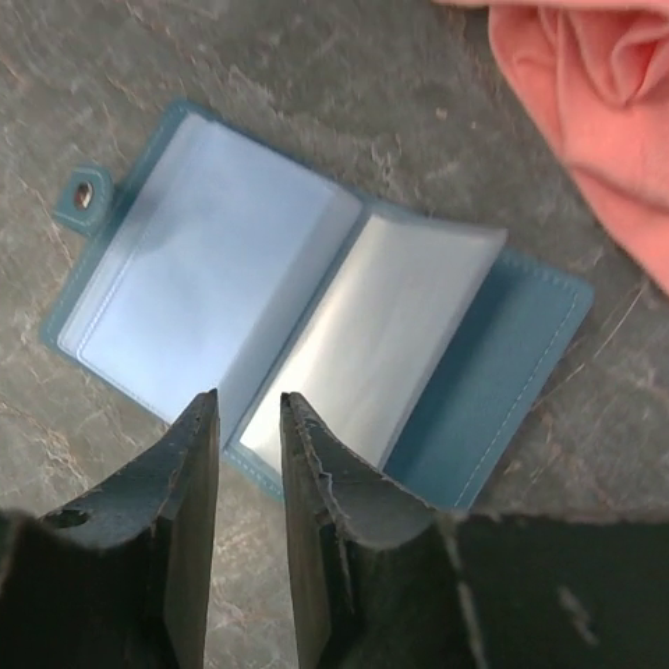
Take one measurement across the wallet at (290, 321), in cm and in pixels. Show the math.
True span ≈ 15.6 cm
Edges: (86, 238), (523, 417)
Apparent span = √((523 - 86)² + (417 - 238)²) = 472 px
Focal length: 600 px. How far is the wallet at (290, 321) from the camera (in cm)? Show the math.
Depth = focal length × true span / apparent span = 600 × 15.6 / 472 = 19.8 cm
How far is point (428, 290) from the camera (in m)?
0.17
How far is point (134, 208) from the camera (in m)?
0.21
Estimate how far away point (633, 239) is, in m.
0.18
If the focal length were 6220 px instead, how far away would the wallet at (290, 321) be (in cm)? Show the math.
Depth = focal length × true span / apparent span = 6220 × 15.6 / 472 = 205.6 cm
